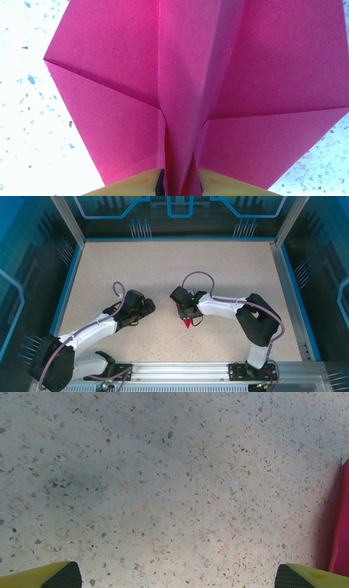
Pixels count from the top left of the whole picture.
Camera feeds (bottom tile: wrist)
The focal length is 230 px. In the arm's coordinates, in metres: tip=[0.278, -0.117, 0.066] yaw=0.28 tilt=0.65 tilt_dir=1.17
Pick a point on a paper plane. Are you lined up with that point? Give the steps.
Paper plane: at (348, 519)
Where the gripper would land, going straight down: (139, 545)
Error right in the picture ~ 0.203 m
Error up in the picture ~ 0.008 m
Picture right, in the arm's axes = (cos(yaw), sin(yaw)) = (cos(0.28), sin(0.28)) = (0.961, 0.276)
Picture up, in the arm's axes = (-sin(yaw), cos(yaw)) = (-0.276, 0.961)
Move = error right * picture right + error up * picture up = 0.203 * (0.961, 0.276) + 0.008 * (-0.276, 0.961) = (0.193, 0.064) m
Goal = tip + move = (0.278, -0.117) + (0.193, 0.064) = (0.471, -0.053) m
Length of the move = sqrt(0.193**2 + 0.064**2) = 0.203 m
Lined up (within 0.02 m)? 0.203 >= 0.02, so no
